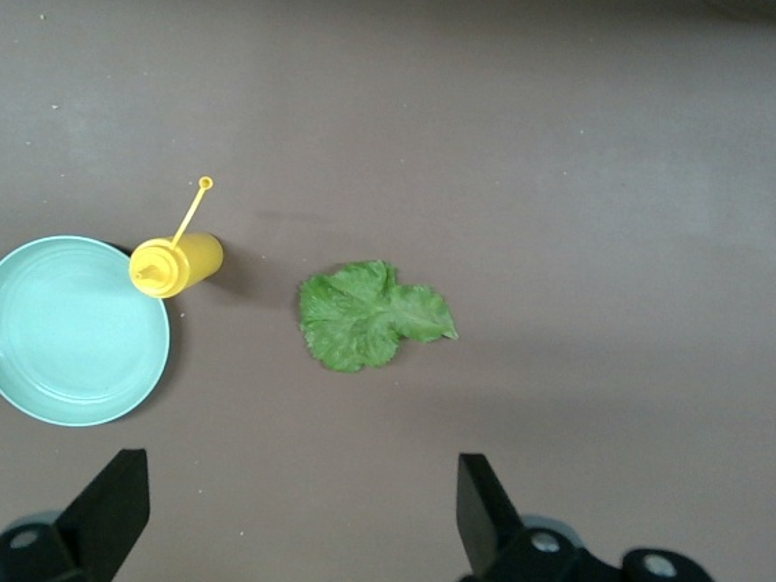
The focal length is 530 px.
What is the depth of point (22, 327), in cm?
55.1
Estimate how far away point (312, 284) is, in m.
0.55
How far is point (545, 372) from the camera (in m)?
0.58
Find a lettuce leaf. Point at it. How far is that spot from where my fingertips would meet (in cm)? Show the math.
Where the fingertips would meet: pixel (307, 465), depth ≈ 16.4 cm
Lettuce leaf: pixel (373, 314), depth ≈ 55.6 cm
Ahead = object depth - fingertip depth = 55.6 - 16.4 = 39.2 cm
Right of the fingertips ≈ 4.4 cm
Down from the fingertips ≈ -1.5 cm
Straight-line distance = √(ahead² + right² + down²) = √(39.2² + 4.4² + (-1.5)²) = 39.5 cm
